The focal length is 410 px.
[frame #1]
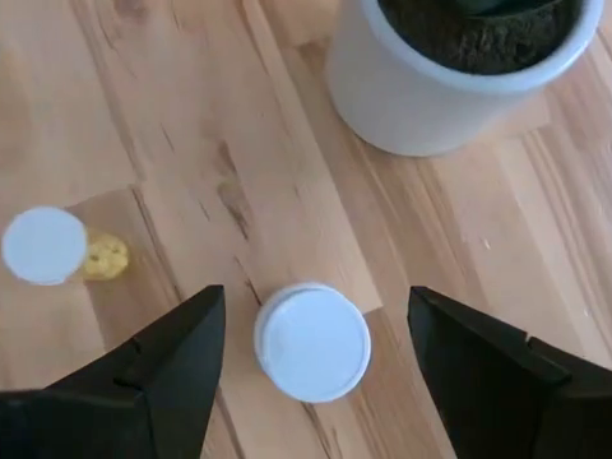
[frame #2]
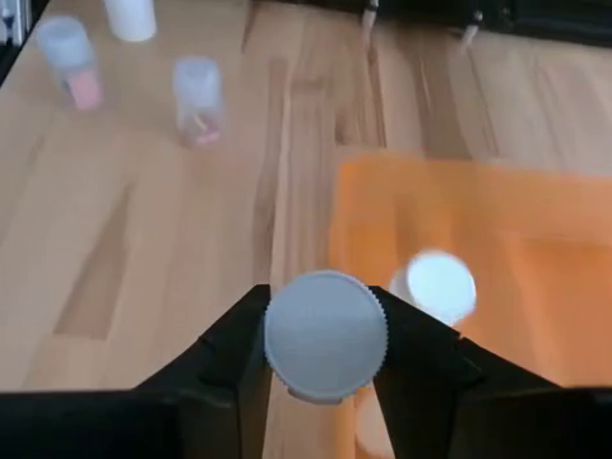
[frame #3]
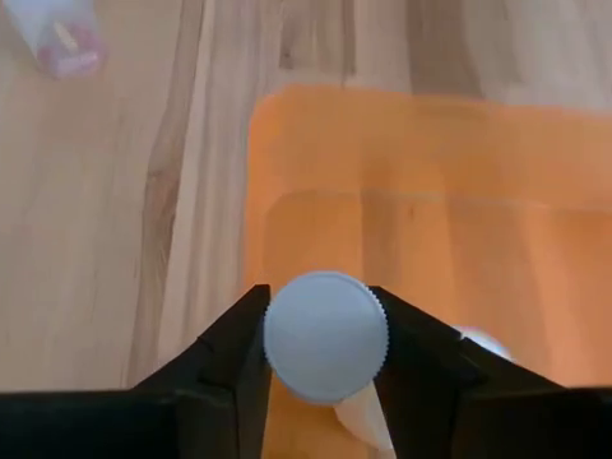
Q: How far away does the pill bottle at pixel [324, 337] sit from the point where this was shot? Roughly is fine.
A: About 82 mm.
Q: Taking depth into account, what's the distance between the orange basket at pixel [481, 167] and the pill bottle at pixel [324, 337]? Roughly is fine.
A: About 153 mm.
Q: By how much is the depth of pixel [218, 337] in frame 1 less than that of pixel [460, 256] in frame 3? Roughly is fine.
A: 105 mm.
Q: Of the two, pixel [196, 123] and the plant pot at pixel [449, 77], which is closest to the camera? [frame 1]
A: The plant pot at pixel [449, 77].
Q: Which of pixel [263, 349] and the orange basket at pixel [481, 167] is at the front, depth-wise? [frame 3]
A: Pixel [263, 349].
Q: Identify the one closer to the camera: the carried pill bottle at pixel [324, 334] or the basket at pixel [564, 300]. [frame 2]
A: The carried pill bottle.
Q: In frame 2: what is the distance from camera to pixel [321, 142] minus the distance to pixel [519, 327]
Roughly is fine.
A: About 59 mm.
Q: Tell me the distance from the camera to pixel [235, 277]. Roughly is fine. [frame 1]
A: About 192 mm.
